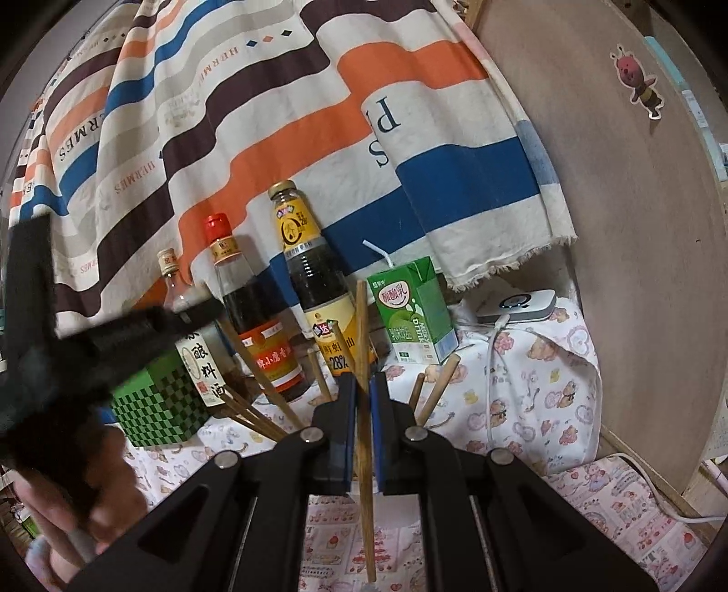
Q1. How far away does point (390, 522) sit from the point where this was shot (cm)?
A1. 23.1 centimetres

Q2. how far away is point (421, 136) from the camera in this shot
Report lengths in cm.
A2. 19.6 centimetres

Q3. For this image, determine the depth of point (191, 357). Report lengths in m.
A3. 0.324 metres

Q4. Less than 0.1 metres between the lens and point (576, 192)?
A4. no

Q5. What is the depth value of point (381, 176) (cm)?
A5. 30.1 centimetres

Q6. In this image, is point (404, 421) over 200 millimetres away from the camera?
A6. no

